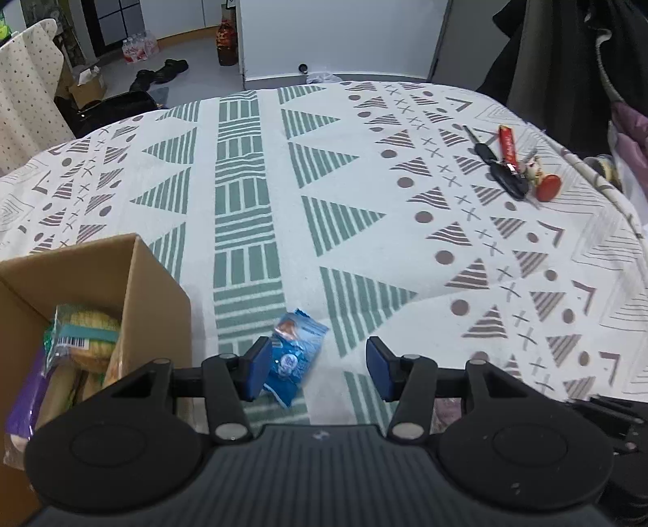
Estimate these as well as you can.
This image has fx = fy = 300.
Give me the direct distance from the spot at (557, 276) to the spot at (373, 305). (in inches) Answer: 8.4 inches
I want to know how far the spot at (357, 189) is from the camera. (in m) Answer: 0.292 meters
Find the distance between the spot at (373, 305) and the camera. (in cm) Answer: 23.0 centimeters
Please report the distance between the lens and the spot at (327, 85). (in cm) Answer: 40.5 centimeters
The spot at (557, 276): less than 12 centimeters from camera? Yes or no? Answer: No
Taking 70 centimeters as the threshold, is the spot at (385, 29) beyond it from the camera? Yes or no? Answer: Yes
